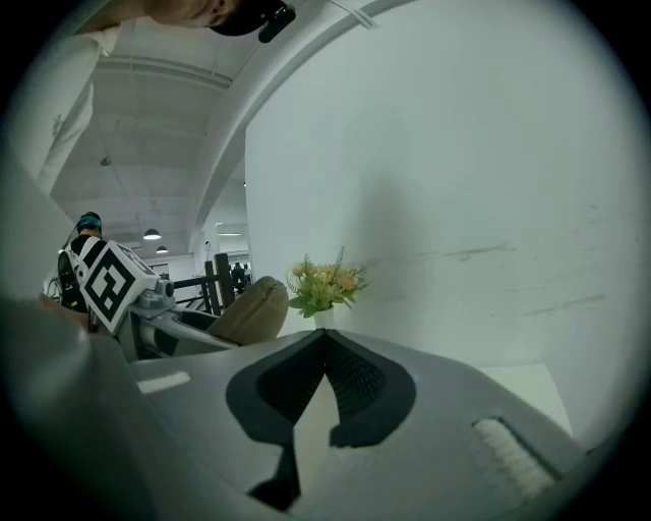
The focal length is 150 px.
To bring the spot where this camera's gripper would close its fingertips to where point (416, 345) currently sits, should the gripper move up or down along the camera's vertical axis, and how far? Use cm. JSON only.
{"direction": "down", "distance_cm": 16.9}

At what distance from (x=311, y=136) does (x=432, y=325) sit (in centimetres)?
67.6

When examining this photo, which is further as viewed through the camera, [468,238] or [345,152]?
[345,152]

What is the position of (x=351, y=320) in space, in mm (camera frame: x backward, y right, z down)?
(-444, 77, 189)

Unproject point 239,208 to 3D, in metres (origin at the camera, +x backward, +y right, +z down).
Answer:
(-3.813, -2.384, -1.367)

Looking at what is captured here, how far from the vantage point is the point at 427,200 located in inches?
11.14

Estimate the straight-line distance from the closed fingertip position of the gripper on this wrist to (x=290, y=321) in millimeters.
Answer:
608

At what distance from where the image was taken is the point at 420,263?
309 mm

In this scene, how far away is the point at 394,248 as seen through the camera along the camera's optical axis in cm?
34.4

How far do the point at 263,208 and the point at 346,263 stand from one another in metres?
0.511

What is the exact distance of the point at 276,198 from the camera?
0.623m

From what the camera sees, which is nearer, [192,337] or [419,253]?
[192,337]

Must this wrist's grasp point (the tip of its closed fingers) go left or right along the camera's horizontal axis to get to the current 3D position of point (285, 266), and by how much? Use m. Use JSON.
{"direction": "left", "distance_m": 0.162}

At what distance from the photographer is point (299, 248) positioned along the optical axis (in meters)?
0.555

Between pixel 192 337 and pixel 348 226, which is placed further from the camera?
pixel 348 226

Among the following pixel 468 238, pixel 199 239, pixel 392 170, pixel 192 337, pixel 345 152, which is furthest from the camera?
pixel 199 239

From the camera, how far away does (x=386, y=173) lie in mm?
332

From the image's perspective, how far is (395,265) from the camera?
0.347m

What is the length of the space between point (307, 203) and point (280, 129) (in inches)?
17.00

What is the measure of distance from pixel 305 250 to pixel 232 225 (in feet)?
13.909

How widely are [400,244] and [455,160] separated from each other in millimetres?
223

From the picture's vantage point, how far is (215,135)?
1.256 meters

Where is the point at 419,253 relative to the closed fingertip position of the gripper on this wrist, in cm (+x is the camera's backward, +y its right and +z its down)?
(-20.2, 21.3, -6.1)

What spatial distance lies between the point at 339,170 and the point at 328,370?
0.464 metres

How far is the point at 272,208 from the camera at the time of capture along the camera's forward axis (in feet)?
2.128

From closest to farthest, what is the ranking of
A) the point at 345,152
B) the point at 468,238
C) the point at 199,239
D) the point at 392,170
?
1. the point at 468,238
2. the point at 392,170
3. the point at 345,152
4. the point at 199,239

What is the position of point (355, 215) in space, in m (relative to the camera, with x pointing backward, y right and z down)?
(-0.399, 0.079, -0.113)
